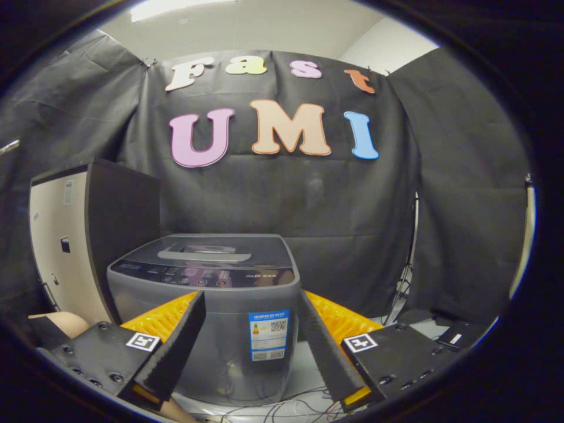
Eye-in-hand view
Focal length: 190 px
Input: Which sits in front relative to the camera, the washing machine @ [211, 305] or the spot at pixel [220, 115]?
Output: the washing machine @ [211, 305]
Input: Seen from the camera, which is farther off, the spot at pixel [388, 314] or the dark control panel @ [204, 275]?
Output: the spot at pixel [388, 314]
